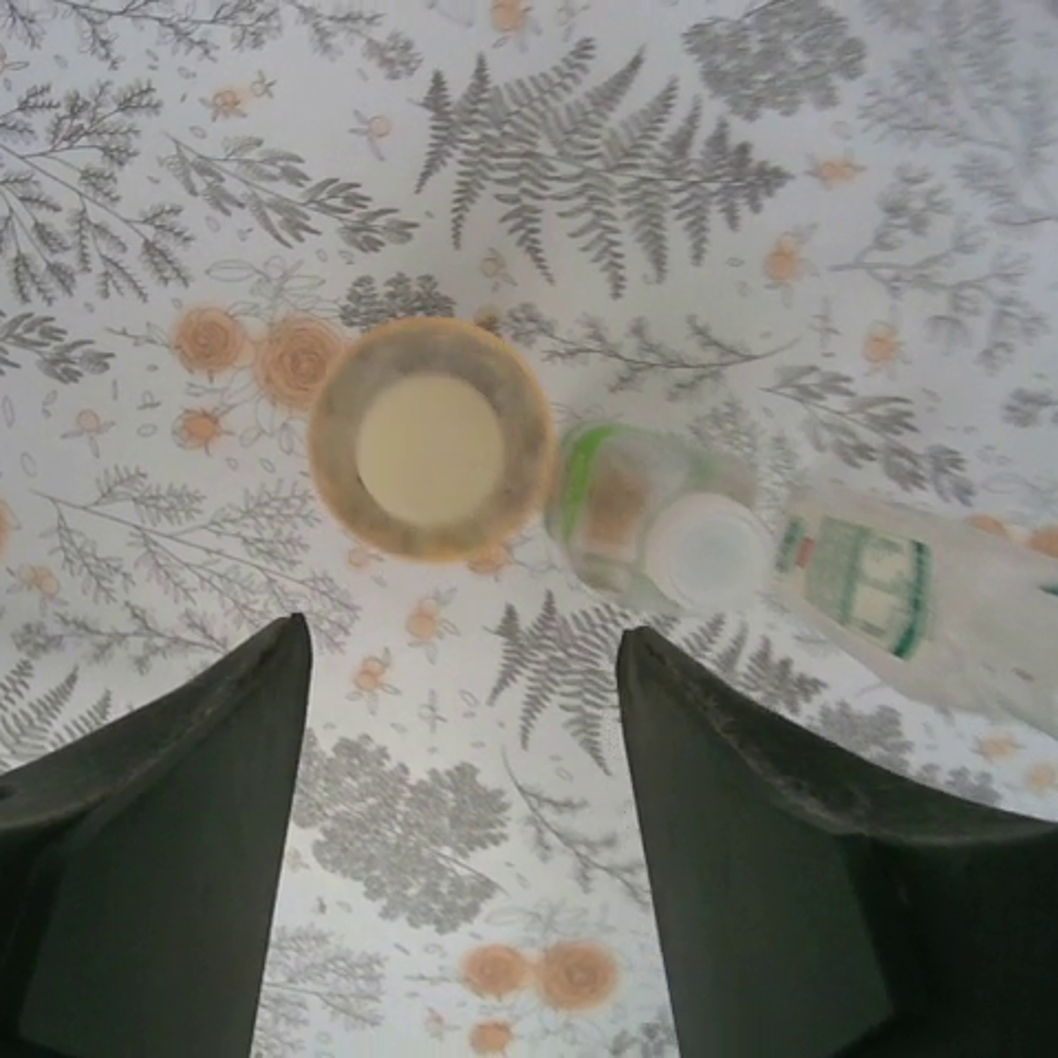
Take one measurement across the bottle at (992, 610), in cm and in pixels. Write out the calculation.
Actual span ≈ 5.5 cm
Opposite edges: (956, 709), (1018, 544)
Apparent span = √((1018 − 956)² + (709 − 544)²) = 176 px
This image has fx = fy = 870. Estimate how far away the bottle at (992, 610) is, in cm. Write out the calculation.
Distance = focal length × actual span / apparent span = 870 × 5.5 / 176 = 27.2 cm
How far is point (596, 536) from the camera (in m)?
0.282
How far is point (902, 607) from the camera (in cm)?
28.6
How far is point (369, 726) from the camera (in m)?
0.408
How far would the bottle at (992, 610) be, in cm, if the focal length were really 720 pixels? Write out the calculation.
Distance = focal length × actual span / apparent span = 720 × 5.5 / 176 = 22.5 cm
